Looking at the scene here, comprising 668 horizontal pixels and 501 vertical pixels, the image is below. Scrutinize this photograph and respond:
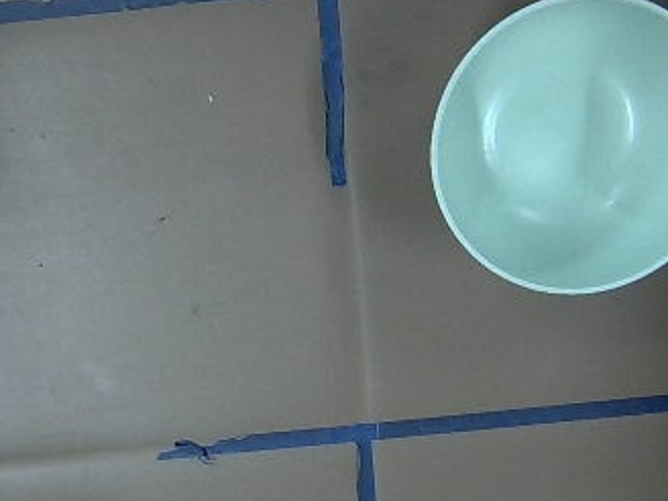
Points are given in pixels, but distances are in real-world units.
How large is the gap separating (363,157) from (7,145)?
6.99 inches

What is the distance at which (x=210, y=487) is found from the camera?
51.9cm

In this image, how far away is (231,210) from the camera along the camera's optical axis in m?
0.477

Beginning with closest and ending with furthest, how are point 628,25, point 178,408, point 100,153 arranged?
1. point 628,25
2. point 100,153
3. point 178,408

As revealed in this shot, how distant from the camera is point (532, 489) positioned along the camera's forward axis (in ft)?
1.731

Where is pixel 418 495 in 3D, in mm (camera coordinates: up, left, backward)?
(-136, -47, -526)

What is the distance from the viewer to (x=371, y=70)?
1.518 feet

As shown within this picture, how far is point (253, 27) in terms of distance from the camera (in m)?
0.453

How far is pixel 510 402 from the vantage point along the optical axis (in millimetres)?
513

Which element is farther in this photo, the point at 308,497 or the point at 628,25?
the point at 308,497

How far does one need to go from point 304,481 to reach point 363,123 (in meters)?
0.200

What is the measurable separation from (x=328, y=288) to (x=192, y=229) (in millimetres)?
77

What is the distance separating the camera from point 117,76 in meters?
0.456

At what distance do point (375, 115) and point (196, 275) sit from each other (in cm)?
12.3

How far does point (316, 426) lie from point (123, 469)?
0.109 metres

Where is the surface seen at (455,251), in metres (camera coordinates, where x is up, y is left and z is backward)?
(-0.001, -0.063, -0.490)

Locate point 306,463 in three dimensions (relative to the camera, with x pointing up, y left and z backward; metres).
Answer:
(-0.117, 0.015, -0.517)

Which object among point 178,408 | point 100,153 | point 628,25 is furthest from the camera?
point 178,408

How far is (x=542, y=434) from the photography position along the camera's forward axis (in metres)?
0.519

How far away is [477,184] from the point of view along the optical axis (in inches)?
18.31

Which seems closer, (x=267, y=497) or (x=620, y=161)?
(x=620, y=161)

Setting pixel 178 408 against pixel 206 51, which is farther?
pixel 178 408

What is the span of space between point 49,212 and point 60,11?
0.328 feet
